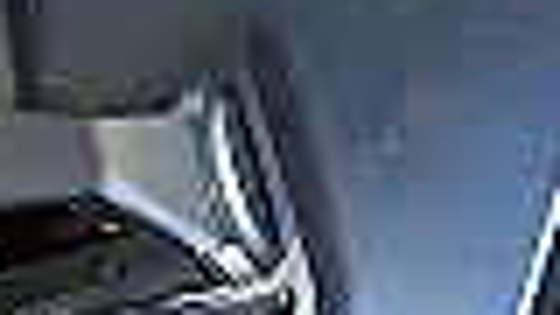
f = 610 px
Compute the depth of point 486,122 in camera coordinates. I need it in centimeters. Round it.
Somewhere near 40 centimeters.
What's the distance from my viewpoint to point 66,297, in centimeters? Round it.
Estimated at 24 centimeters.
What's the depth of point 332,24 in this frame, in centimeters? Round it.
Around 43 centimeters.
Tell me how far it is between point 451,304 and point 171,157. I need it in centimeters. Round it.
The distance is about 20 centimeters.
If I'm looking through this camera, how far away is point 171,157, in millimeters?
Depth: 310 millimeters.
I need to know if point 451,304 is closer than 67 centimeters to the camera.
Yes
